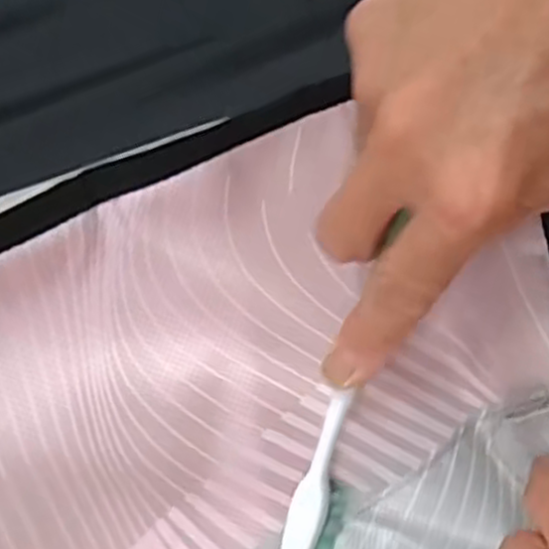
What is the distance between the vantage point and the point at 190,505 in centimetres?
27.5

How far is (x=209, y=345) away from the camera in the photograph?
0.904 feet

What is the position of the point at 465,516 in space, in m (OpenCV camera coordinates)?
(0.065, 0.082, 0.269)

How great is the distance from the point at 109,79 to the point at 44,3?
65mm

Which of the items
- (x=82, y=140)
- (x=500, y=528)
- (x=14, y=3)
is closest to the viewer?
(x=500, y=528)

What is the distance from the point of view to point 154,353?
27.3 cm

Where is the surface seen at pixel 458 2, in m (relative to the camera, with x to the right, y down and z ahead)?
(0.049, -0.072, 0.205)

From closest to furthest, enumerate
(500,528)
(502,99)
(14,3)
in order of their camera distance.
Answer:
(502,99)
(500,528)
(14,3)

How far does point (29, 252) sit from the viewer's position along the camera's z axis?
268 millimetres

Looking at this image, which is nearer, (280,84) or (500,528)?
(500,528)

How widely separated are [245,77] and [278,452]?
0.686 feet

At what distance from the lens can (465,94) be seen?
7.76 inches

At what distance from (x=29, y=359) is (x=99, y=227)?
0.161ft

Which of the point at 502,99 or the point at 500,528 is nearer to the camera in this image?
the point at 502,99

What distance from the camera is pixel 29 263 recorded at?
269 millimetres

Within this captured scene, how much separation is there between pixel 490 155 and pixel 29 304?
16.0cm

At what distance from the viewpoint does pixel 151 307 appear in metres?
0.28

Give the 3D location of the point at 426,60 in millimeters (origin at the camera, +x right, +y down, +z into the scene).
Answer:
(40, -56, 203)

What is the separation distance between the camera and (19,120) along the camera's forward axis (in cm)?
39.2

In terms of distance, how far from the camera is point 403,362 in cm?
28.1

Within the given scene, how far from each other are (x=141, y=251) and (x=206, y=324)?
0.109ft

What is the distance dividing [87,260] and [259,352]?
66 millimetres

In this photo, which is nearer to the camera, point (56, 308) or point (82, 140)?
point (56, 308)
